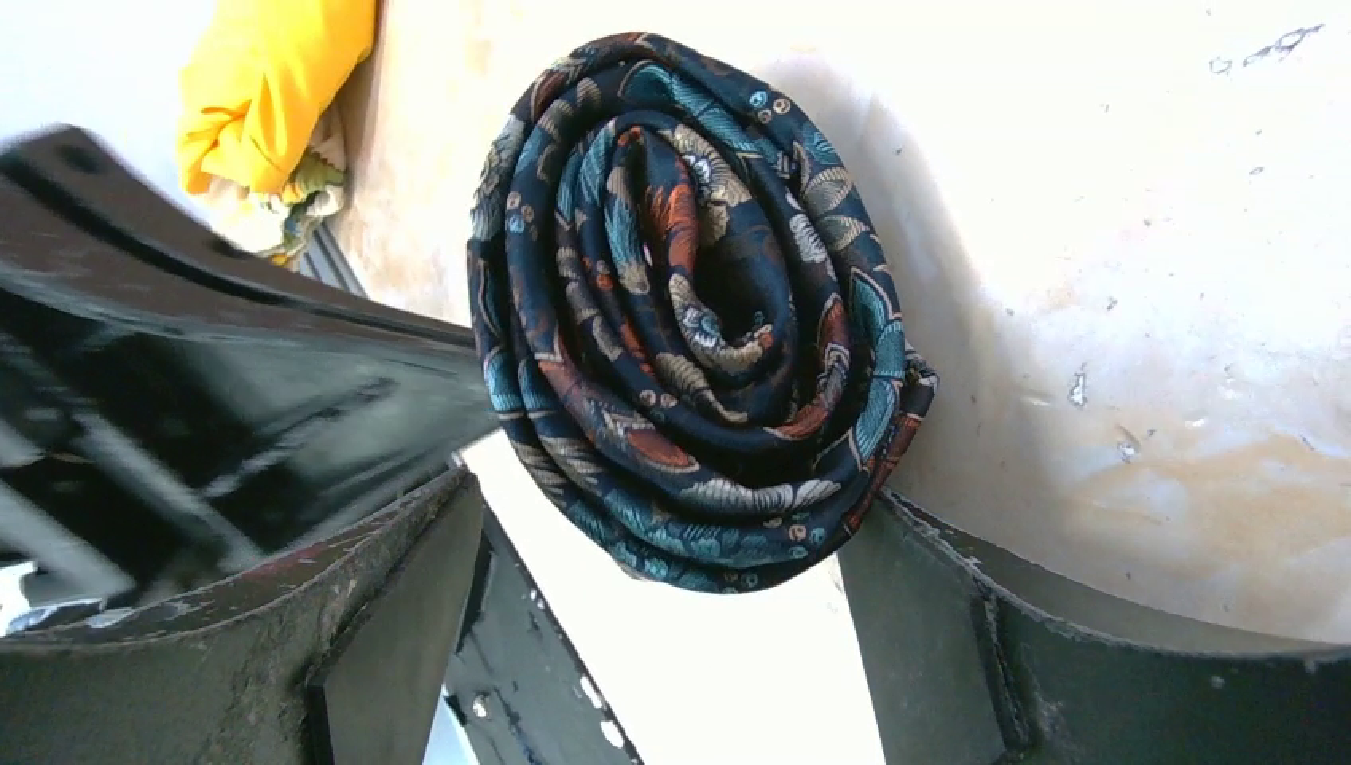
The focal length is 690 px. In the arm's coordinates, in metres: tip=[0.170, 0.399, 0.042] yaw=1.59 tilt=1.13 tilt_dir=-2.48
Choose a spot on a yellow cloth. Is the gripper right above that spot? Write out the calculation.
Yellow cloth: at (279, 54)
Where the gripper would land: (766, 466)
Offset right in the image ≈ -0.299 m
Offset up in the image ≈ 0.181 m
Image right, in the arm's axes = (cos(yaw), sin(yaw)) = (cos(1.59), sin(1.59)) = (-0.019, 1.000)
Image up, in the arm's axes = (-sin(yaw), cos(yaw)) = (-1.000, -0.019)
Move = offset right * image right + offset up * image up = -0.299 * (-0.019, 1.000) + 0.181 * (-1.000, -0.019) = (-0.175, -0.302) m
Target = tip + move = (0.170, 0.399) + (-0.175, -0.302) = (-0.005, 0.097) m
Distance to move = sqrt((-0.175)^2 + (-0.302)^2) = 0.349 m
Lined up (within 0.02 m)? 0.349 >= 0.02, so no
